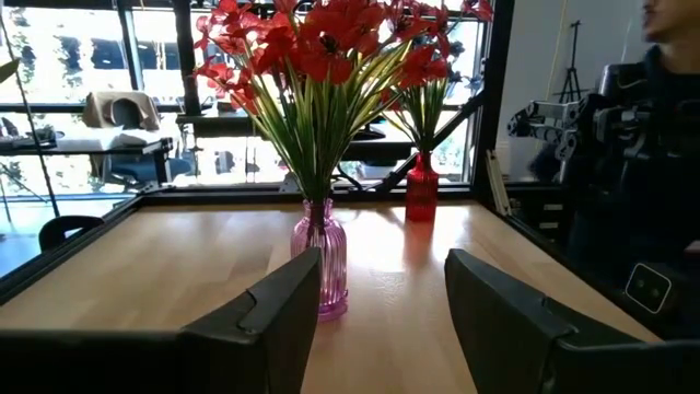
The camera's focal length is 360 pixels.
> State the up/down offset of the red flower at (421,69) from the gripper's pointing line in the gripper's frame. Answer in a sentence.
To line the gripper up with the red flower at (421,69) in its own frame, it must move 2.3 inches up.
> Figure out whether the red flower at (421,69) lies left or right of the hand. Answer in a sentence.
Relative to the gripper, the red flower at (421,69) is on the right.
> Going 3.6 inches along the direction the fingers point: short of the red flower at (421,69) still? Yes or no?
Yes
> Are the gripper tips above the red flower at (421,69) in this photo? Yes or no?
No.
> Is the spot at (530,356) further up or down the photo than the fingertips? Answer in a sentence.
In the photo, the spot at (530,356) appears further down.
